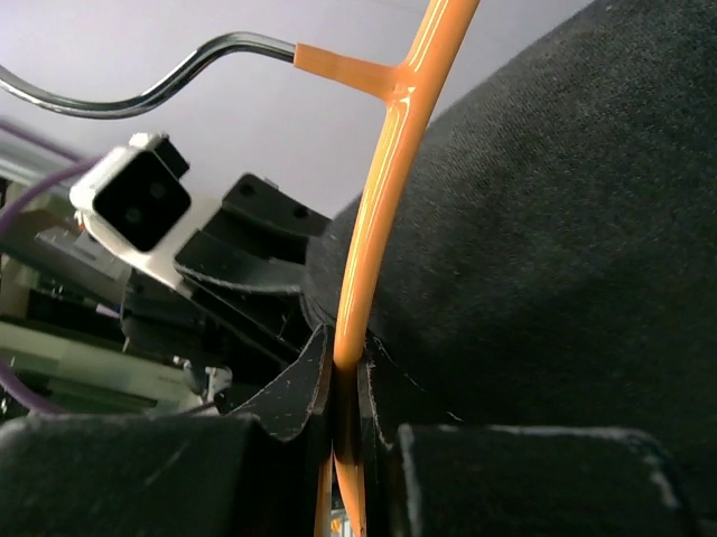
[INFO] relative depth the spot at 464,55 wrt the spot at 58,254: -11.7 centimetres
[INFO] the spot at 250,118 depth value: 53.4 centimetres
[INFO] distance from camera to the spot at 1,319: 448.7 centimetres
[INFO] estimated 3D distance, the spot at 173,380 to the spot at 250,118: 537.1 centimetres
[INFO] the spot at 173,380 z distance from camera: 524.7 centimetres
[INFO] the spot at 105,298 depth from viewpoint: 56.9 centimetres
